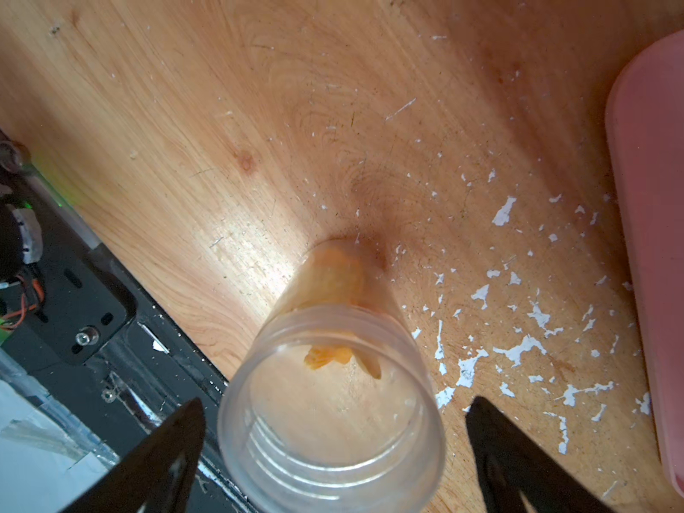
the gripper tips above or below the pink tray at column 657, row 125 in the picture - below
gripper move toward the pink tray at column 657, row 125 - 19 cm to the right, 7 cm up and 13 cm forward
